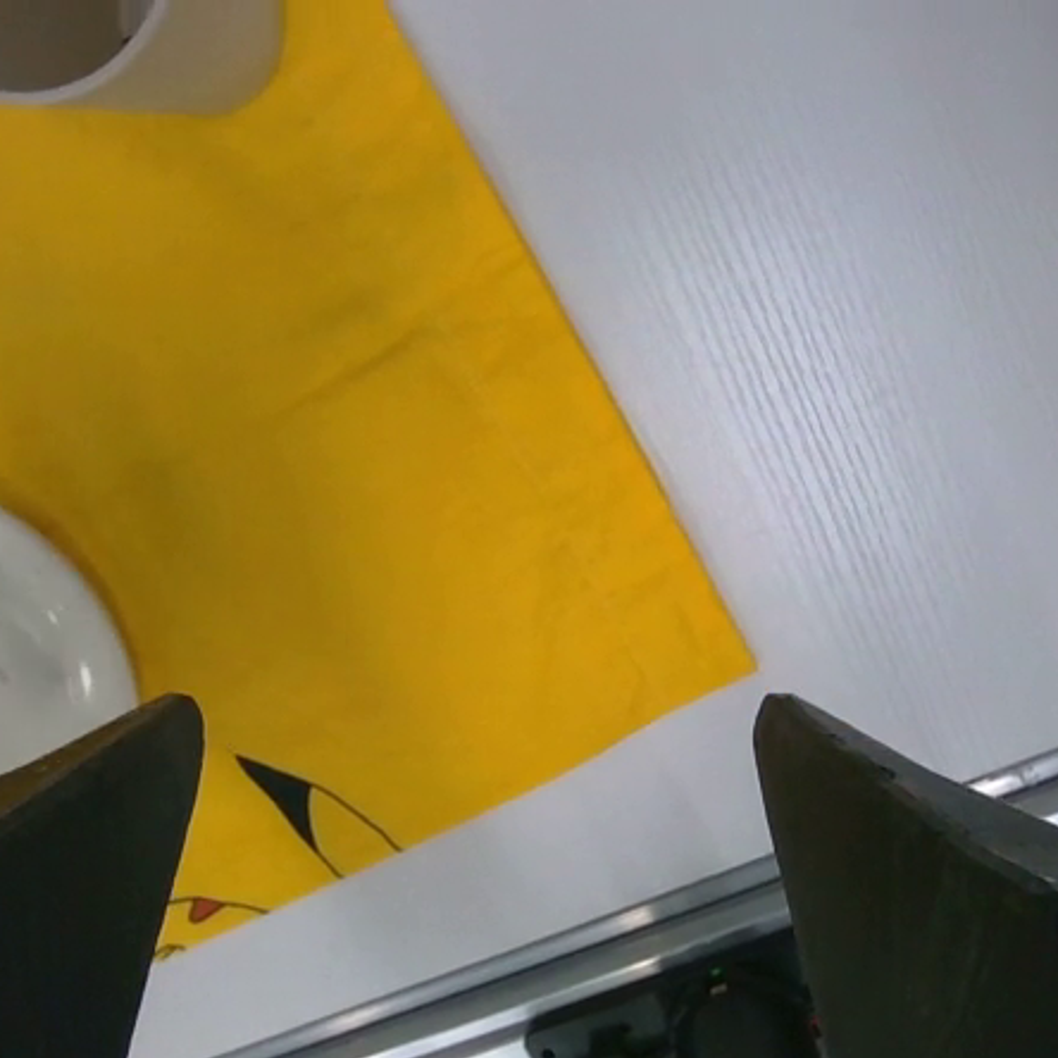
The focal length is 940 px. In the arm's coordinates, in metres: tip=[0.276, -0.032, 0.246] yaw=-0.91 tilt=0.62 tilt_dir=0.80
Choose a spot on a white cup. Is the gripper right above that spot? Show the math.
White cup: at (198, 58)
Going straight down, the gripper lands at: (539, 481)
Offset right in the image ≈ -0.092 m
Offset up in the image ≈ 0.131 m
Image right, in the arm's axes = (cos(yaw), sin(yaw)) = (cos(-0.91), sin(-0.91)) = (0.614, -0.790)
Image up, in the arm's axes = (-sin(yaw), cos(yaw)) = (0.790, 0.614)
Move = offset right × image right + offset up × image up = -0.092 × (0.614, -0.790) + 0.131 × (0.790, 0.614) = (0.047, 0.153) m
New position = tip + move = (0.276, -0.032) + (0.047, 0.153) = (0.323, 0.121) m
Length of the move = √(0.047² + 0.153²) = 0.160 m
Lined up (within 0.02 m)? 0.160 ≥ 0.02, so no
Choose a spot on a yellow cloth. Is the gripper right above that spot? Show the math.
Yellow cloth: at (256, 351)
Going straight down, the gripper lands at: (539, 481)
Offset right in the image ≈ -0.111 m
Offset up in the image ≈ 0.050 m
Image right, in the arm's axes = (cos(yaw), sin(yaw)) = (cos(-0.91), sin(-0.91)) = (0.614, -0.790)
Image up, in the arm's axes = (-sin(yaw), cos(yaw)) = (0.790, 0.614)
Move = offset right × image right + offset up × image up = -0.111 × (0.614, -0.790) + 0.050 × (0.790, 0.614) = (-0.029, 0.118) m
New position = tip + move = (0.276, -0.032) + (-0.029, 0.118) = (0.247, 0.086) m
Length of the move = √((-0.029)² + 0.118²) = 0.122 m
Lined up (within 0.02 m)? 0.122 ≥ 0.02, so no
